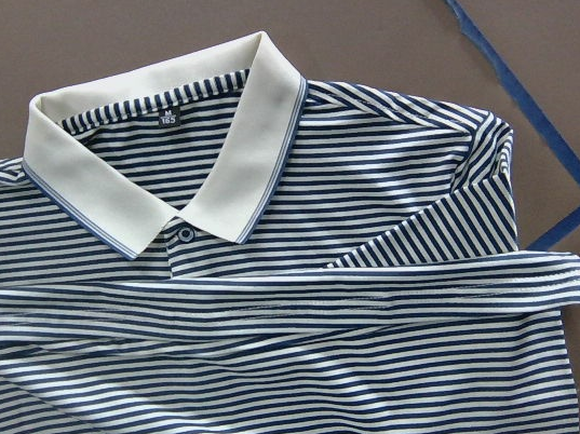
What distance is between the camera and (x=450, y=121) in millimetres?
319

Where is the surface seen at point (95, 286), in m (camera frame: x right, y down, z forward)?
(-0.129, 0.046, 0.326)

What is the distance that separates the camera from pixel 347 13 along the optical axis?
32.0cm

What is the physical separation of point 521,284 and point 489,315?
0.03m

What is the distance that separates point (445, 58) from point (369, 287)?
0.15 metres

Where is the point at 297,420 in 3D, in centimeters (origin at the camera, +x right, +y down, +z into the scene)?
(0.5, 13.7, 33.7)

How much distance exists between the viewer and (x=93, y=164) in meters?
0.32

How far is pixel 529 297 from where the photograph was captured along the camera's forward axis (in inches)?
12.75

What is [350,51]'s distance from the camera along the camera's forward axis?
32.2cm

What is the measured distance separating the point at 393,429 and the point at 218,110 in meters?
0.24

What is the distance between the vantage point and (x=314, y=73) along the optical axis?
32.3 cm

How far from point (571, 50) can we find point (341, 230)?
0.18 metres

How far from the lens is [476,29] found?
0.32 meters

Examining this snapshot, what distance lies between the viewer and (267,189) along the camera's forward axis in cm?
32.2

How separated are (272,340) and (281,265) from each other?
0.05 metres

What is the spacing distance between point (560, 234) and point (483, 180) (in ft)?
0.21

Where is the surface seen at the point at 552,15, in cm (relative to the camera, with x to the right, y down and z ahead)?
(16.6, -12.8, 32.1)

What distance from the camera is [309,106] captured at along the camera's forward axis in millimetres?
320
